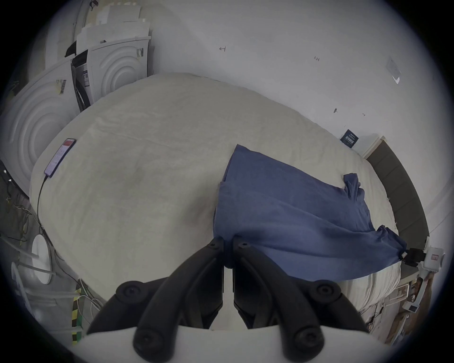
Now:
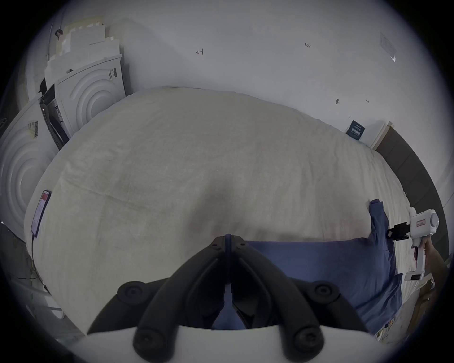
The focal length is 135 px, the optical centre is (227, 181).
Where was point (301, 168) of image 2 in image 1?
[292, 149]
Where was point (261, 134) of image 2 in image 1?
[266, 123]
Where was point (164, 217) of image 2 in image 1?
[197, 157]
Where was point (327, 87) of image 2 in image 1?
[328, 97]
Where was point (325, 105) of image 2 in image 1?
[324, 112]
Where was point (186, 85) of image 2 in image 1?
[205, 75]
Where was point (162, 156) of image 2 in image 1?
[193, 122]
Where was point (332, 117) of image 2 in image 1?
[329, 124]
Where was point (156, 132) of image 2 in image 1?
[186, 106]
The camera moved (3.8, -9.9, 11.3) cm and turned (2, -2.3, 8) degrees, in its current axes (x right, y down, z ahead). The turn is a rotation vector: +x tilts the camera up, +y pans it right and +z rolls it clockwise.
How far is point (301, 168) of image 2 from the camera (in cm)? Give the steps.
Same point in image 1: (292, 149)
Lens distortion: too large to triangulate
Depth ≈ 32.2 cm
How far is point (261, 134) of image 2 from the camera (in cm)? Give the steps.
Same point in image 1: (266, 123)
Lens distortion: too large to triangulate
Depth ≈ 40.0 cm
